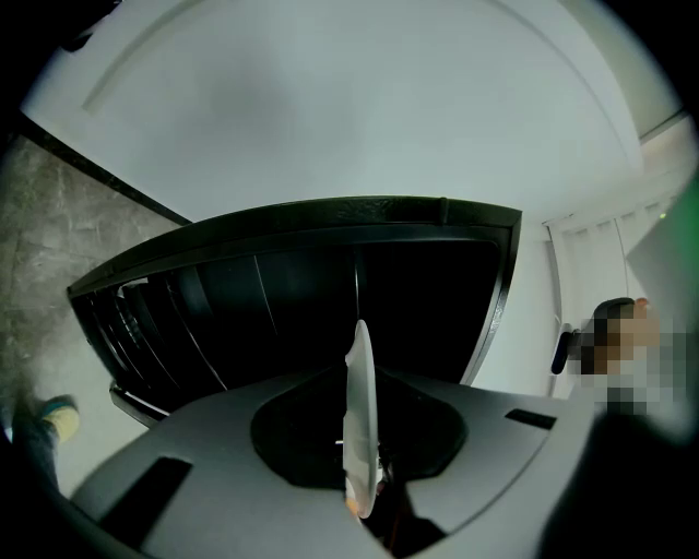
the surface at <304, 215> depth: 104 mm.
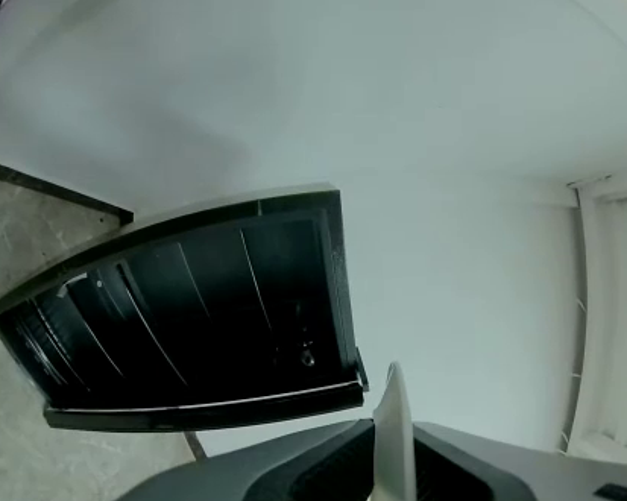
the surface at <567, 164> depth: 735 mm.
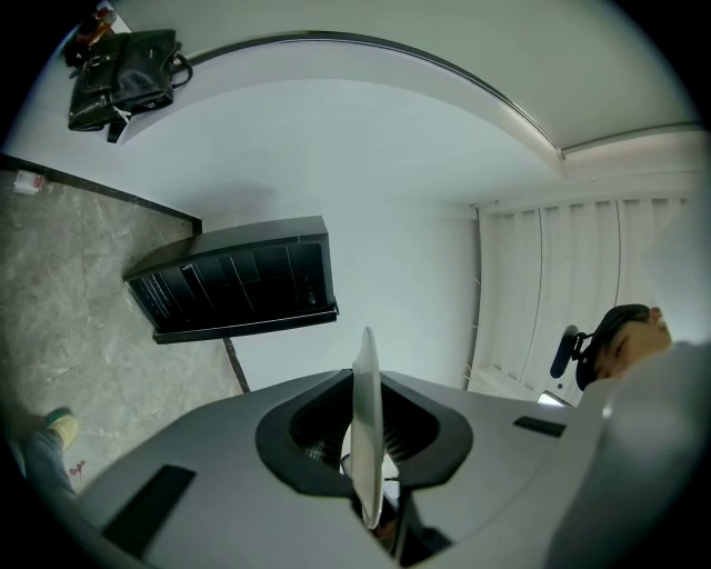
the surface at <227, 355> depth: 1262 mm.
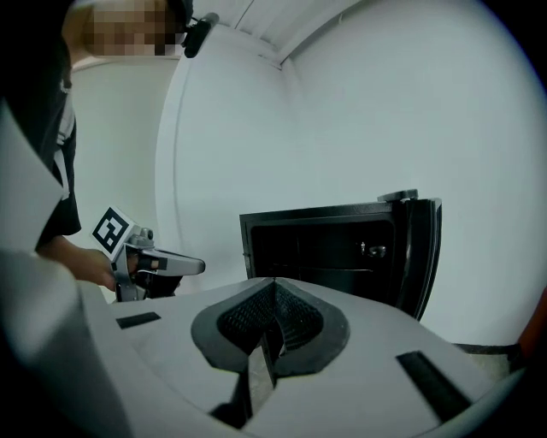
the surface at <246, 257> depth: 344 mm.
